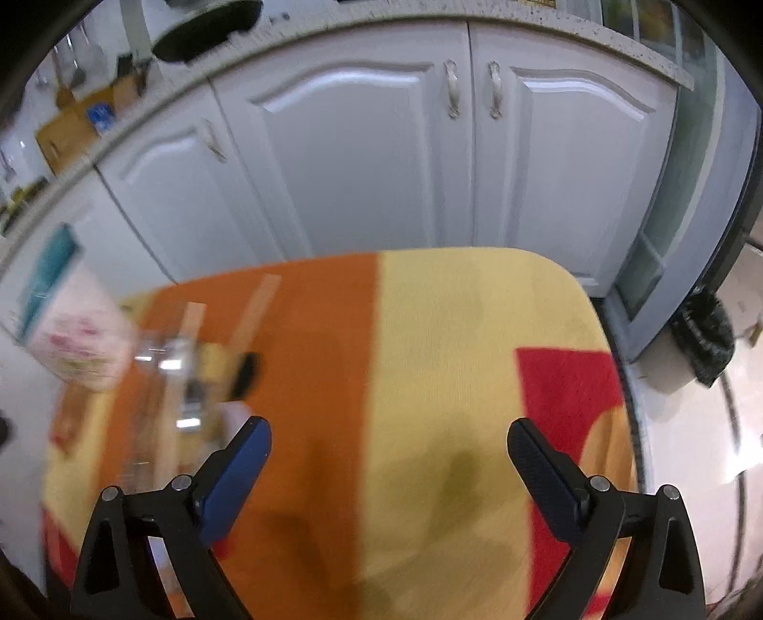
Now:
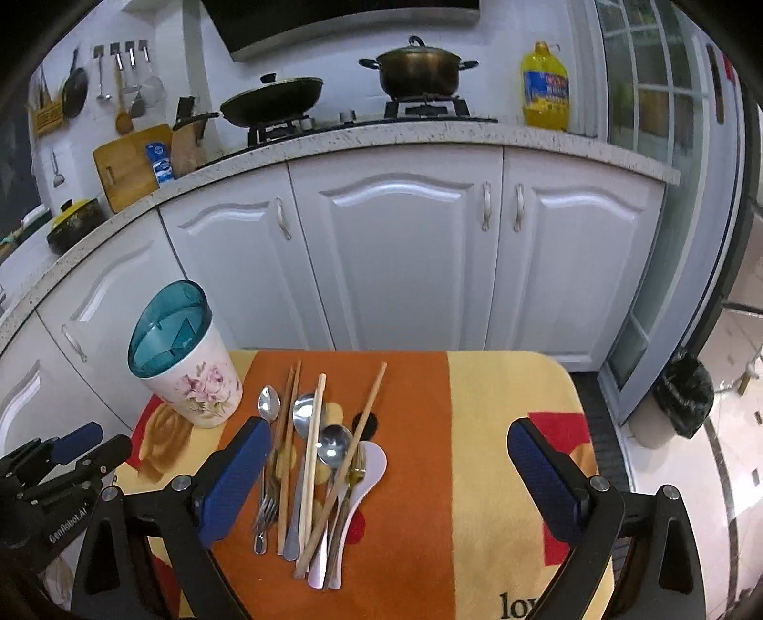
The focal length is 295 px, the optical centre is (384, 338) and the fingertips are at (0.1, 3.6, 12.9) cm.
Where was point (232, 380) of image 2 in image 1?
[115, 330]
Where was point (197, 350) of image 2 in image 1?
[56, 302]
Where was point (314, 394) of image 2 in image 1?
[185, 333]
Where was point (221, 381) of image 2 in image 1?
[94, 333]
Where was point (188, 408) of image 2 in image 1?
[65, 370]
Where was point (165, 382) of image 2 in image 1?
[33, 345]
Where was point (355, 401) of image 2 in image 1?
[238, 339]
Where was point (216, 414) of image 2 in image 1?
[102, 374]
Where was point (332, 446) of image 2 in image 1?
[197, 409]
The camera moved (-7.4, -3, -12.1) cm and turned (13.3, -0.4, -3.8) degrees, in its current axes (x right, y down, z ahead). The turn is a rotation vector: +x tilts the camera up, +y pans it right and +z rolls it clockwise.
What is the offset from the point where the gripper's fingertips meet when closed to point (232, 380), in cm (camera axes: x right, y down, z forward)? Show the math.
Match in image 1: (115, 330)
Lens distortion: too large to triangulate
Depth by eye: about 31.6 cm
Right of the camera: about -18.0 cm
Down from the camera: about 5.0 cm
Offset = (right, down, depth) - fingertips = (-18.0, 5.0, 31.6) - (0.1, 3.6, 12.9) = (-18.1, 1.4, 18.7) cm
Between the fingers? no
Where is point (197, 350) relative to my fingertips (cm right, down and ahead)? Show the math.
Match in image 1: (56, 302)
Lens distortion: too large to triangulate
Depth by eye: about 24.6 cm
Right of the camera: about -18.2 cm
Down from the camera: about 1.2 cm
Offset = (right, down, depth) - fingertips = (-18.2, 1.2, 24.6) - (0.1, 3.6, 12.9) = (-18.3, -2.4, 11.7) cm
Between the fingers? no
